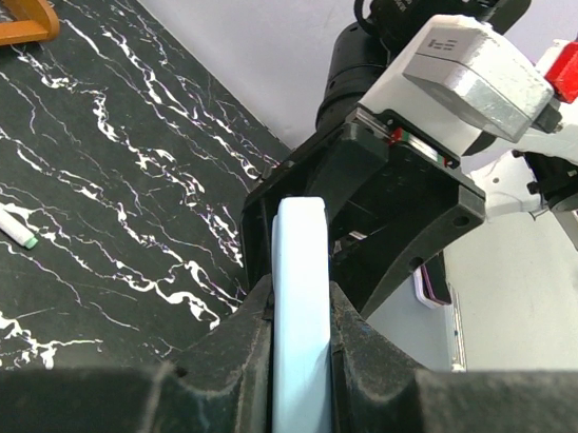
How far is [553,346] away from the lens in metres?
2.234

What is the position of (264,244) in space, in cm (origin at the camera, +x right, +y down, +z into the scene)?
(-1.3, 1.6, 25.2)

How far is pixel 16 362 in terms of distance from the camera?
353 millimetres

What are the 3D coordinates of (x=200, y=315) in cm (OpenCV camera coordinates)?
(-9.7, 11.0, 50.4)

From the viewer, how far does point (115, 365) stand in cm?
40.9

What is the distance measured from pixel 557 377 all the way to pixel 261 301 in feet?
0.287

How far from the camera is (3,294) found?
0.368m

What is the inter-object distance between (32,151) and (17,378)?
0.470 m

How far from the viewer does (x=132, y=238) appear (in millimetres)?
482

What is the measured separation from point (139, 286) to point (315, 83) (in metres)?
0.452

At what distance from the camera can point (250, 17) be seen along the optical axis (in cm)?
69.5

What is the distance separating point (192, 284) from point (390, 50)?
14.01 inches

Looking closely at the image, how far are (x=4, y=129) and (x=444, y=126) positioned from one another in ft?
1.326

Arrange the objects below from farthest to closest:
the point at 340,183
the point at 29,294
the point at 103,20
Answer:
the point at 103,20 → the point at 29,294 → the point at 340,183

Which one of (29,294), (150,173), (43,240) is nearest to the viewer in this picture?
(29,294)

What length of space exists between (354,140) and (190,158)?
1.457 feet

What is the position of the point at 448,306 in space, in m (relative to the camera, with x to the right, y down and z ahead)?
(0.370, 0.208, 1.036)

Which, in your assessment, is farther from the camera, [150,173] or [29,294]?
[150,173]

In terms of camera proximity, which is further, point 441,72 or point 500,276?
point 500,276

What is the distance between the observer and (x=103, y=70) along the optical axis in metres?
0.557

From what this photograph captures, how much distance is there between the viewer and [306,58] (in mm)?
725

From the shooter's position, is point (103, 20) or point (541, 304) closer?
point (103, 20)

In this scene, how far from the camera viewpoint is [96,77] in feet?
1.785
